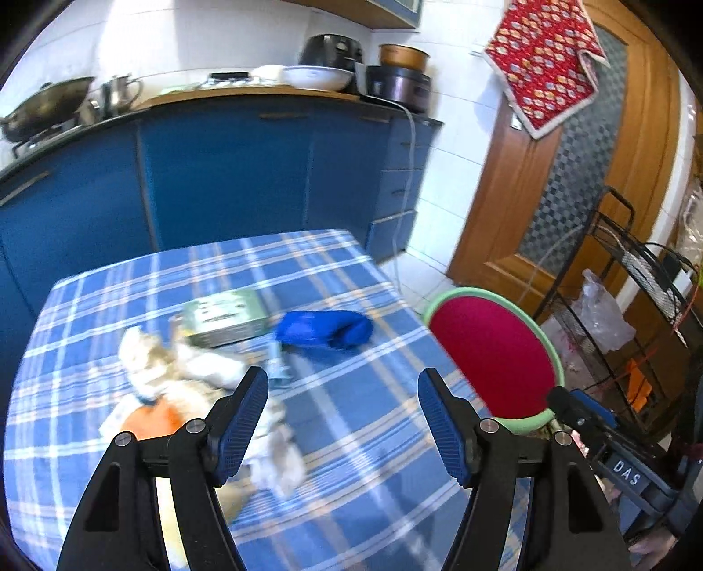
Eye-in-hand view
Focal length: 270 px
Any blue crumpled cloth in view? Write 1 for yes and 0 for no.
1
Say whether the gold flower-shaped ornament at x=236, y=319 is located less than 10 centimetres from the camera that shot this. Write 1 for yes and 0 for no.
not in the image
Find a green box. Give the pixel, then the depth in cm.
x=224, y=316, 24.9 centimetres
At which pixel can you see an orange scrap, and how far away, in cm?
x=150, y=417, 14.1 centimetres
